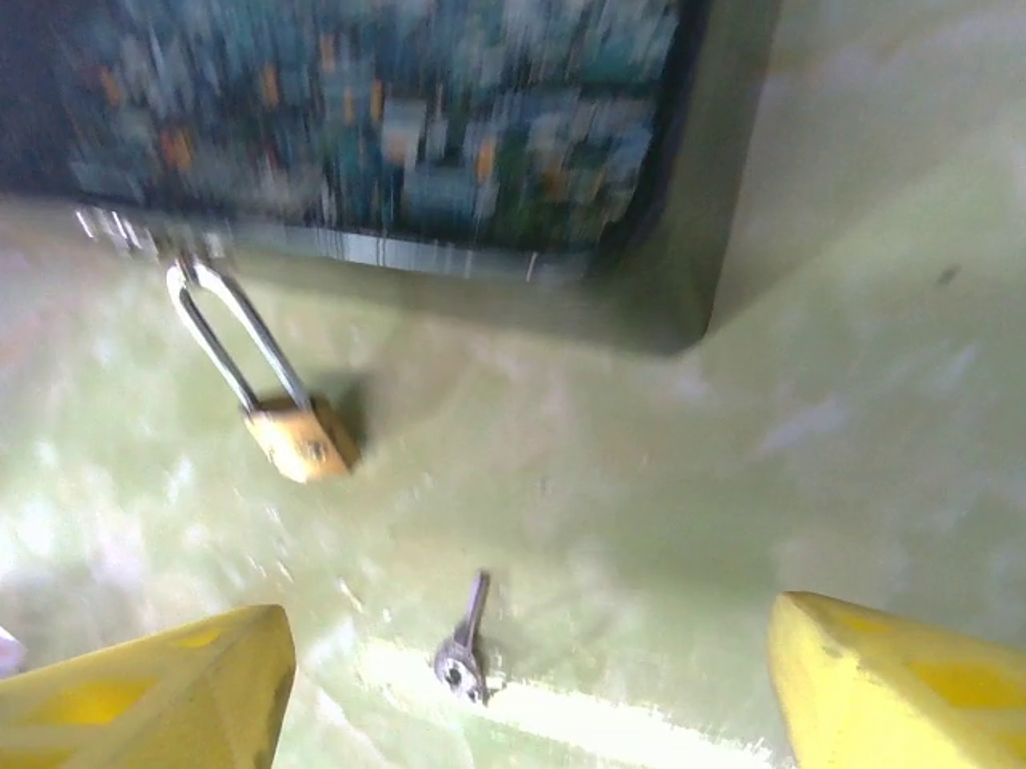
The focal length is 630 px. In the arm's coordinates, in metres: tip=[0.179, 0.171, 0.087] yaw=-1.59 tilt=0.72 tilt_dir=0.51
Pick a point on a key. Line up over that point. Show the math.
Key: pixel (457, 665)
Where the gripper would land: (646, 569)
Gap right in the image ≈ -0.054 m
Gap up in the image ≈ -0.028 m
Image right, in the arm's axes = (cos(yaw), sin(yaw)) = (cos(-1.59), sin(-1.59)) = (-0.019, -1.000)
Image up, in the arm's axes = (-sin(yaw), cos(yaw)) = (1.000, -0.019)
Move = gap right · image right + gap up · image up = -0.054 · (-0.019, -1.000) + (-0.028) · (1.000, -0.019) = (-0.027, 0.055) m
Goal = tip + move = (0.179, 0.171) + (-0.027, 0.055) = (0.152, 0.226) m
Distance to move = √((-0.027)² + 0.055²) = 0.061 m
Lined up before moving (within 0.02 m)? 0.061 ≥ 0.02, so no
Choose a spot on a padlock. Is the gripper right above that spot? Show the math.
Padlock: pixel (297, 428)
Where the gripper would land: (646, 569)
Gap right in the image ≈ -0.094 m
Gap up in the image ≈ 0.040 m
Image right, in the arm's axes = (cos(yaw), sin(yaw)) = (cos(-1.59), sin(-1.59)) = (-0.019, -1.000)
Image up, in the arm's axes = (-sin(yaw), cos(yaw)) = (1.000, -0.019)
Move = gap right · image right + gap up · image up = -0.094 · (-0.019, -1.000) + 0.040 · (1.000, -0.019) = (0.042, 0.093) m
Goal = tip + move = (0.179, 0.171) + (0.042, 0.093) = (0.221, 0.264) m
Distance to move = √(0.042² + 0.093²) = 0.102 m
Lined up (within 0.02 m)? 0.102 ≥ 0.02, so no
